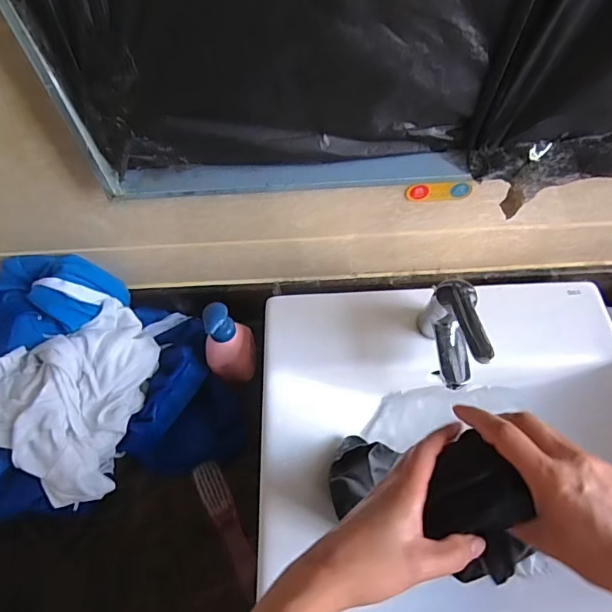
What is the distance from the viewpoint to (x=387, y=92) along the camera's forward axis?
430 millimetres

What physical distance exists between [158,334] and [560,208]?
0.60 m

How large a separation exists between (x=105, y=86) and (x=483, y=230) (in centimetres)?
48.4

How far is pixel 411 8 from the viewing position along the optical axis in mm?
373

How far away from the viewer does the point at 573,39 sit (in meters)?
0.38

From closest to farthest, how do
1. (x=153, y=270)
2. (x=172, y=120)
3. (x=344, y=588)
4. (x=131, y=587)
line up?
(x=344, y=588) → (x=172, y=120) → (x=131, y=587) → (x=153, y=270)

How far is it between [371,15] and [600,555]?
1.324 ft

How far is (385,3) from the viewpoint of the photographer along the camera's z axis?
1.206 ft

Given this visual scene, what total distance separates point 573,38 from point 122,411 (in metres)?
0.64

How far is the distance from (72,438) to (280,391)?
27.3 cm

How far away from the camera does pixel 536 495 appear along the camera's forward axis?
0.943ft

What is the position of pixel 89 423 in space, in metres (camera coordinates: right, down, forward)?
(-0.288, 0.156, 0.622)

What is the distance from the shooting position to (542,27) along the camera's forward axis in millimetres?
377

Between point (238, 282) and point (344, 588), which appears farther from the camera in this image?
point (238, 282)

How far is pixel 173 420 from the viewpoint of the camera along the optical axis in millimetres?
675

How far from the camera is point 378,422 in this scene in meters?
0.65

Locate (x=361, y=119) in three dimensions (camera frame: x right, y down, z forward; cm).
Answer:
(5.4, -18.4, 46.1)

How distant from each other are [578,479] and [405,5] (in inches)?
14.28

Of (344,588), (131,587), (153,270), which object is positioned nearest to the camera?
(344,588)

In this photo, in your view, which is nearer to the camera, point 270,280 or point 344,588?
point 344,588

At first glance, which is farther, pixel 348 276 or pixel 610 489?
pixel 348 276

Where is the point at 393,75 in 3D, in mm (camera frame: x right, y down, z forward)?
(77, -204, 414)

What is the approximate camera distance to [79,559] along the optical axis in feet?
2.00
